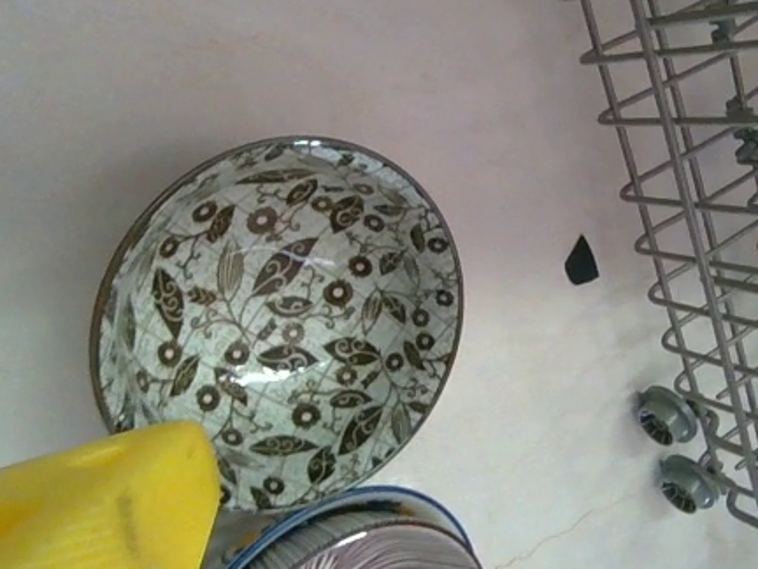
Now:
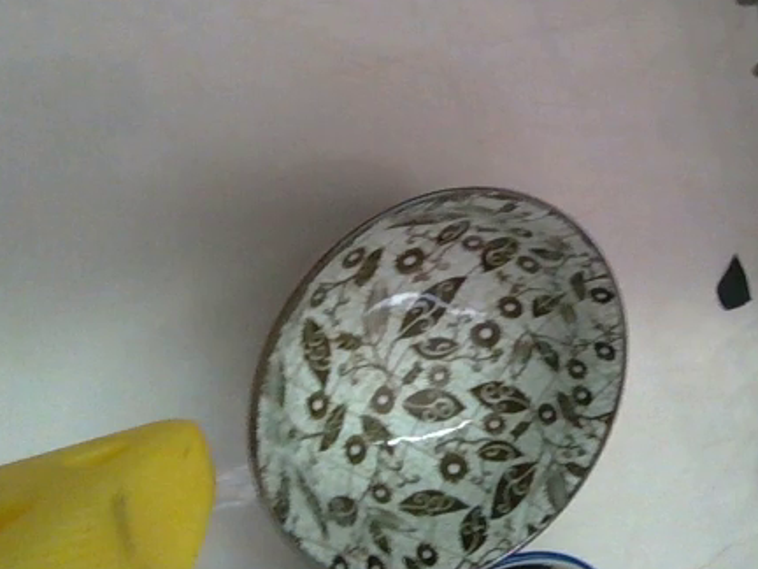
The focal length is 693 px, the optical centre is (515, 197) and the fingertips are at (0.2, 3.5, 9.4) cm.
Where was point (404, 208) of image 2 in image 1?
[245, 150]
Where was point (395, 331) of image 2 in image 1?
[249, 288]
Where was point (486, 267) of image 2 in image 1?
[336, 228]
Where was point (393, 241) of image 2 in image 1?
[244, 198]
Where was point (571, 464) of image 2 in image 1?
[414, 403]
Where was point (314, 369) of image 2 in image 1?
[166, 319]
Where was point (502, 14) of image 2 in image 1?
[352, 2]
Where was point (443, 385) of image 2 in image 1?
[297, 341]
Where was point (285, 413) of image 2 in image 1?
[134, 355]
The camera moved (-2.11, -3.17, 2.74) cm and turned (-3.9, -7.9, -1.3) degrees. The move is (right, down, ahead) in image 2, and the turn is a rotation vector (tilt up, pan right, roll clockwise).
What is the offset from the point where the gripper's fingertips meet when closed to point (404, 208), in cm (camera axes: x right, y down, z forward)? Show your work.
Same point in image 1: (245, 150)
Lens distortion: small
Without the rotation = (245, 150) rotated by (3.9, 7.9, 1.3) degrees = (350, 100)
Shift in y = 100 - 208 = -108 px
Pixels from centre = 100 - 197 = -97 px
Depth = (focal length · move down - pixels from centre · move ahead) / shift = (693 · (-3.17) - (-97) · 2.74) / (-108) = (-2196.81 - (-265.78)) / (-108) = -1931.03 / (-108) = 17.9 cm
Right of the camera = (x - centre x) · depth / focal length = (404 - 515) · 17.9 / 693 = -2.9 cm
Down from the camera = (y - centre y) · depth / focal length = (208 - 197) · 17.9 / 693 = 0.3 cm
Offset = (right, down, depth) - fingertips = (-2.9, 0.3, 17.9) - (0.2, 3.5, 9.4) = (-3.1, -3.2, 8.5) cm
Between the fingers? no
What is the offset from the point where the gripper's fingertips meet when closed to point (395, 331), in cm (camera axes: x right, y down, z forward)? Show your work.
Same point in image 1: (249, 288)
Lens distortion: small
Without the rotation = (249, 288) rotated by (3.9, 7.9, 1.3) degrees = (354, 233)
Shift in y = 233 - 331 = -98 px
Pixels from centre = 233 - 197 = 36 px
Depth = (focal length · move down - pixels from centre · move ahead) / shift = (693 · (-3.17) - 36 · 2.74) / (-98) = (-2196.81 - 98.64) / (-98) = -2295.45 / (-98) = 23.4 cm
Right of the camera = (x - centre x) · depth / focal length = (395 - 515) · 23.4 / 693 = -4.1 cm
Down from the camera = (y - centre y) · depth / focal length = (331 - 197) · 23.4 / 693 = 4.5 cm
Offset = (right, down, depth) - fingertips = (-4.1, 4.5, 23.4) - (0.2, 3.5, 9.4) = (-4.3, 1.0, 14.0) cm
Between the fingers? no
